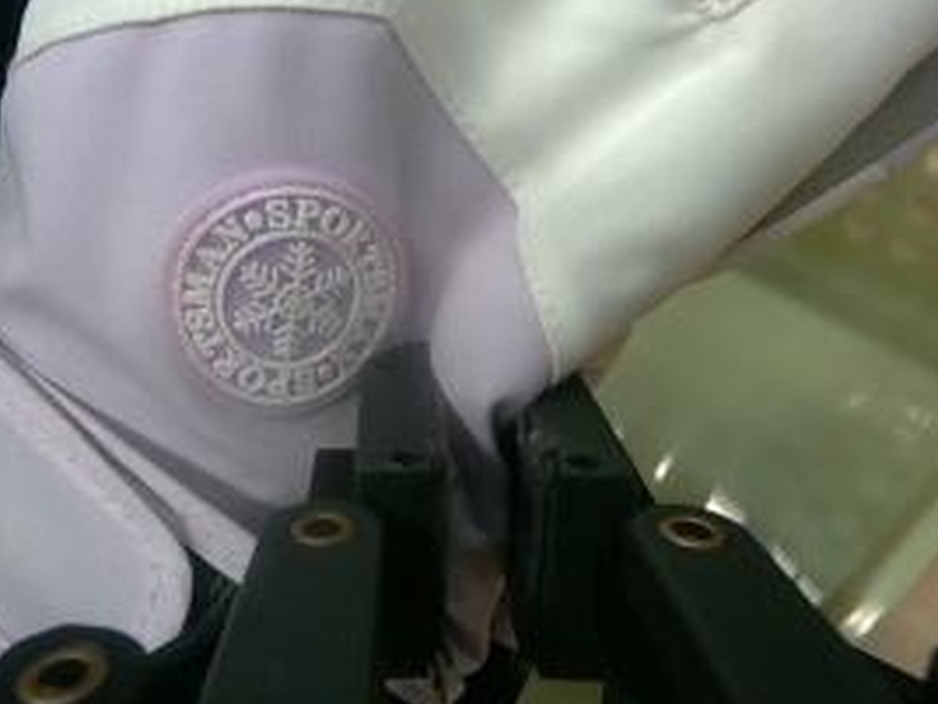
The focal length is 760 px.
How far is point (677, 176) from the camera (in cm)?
8.2
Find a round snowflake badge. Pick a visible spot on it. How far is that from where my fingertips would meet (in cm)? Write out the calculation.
Where the fingertips would meet: pixel (446, 436), depth ≈ 11.2 cm
Round snowflake badge: pixel (285, 299), depth ≈ 9.0 cm
Forward = object depth − fingertip depth = 9.0 − 11.2 = -2.2 cm
Right of the fingertips ≈ -2.1 cm
Down from the fingertips ≈ -1.8 cm
Total distance = √(forward² + right² + down²) = √((-2.2)² + (-2.1)² + (-1.8)²) = 3.5 cm
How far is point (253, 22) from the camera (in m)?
0.080
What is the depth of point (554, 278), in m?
0.088
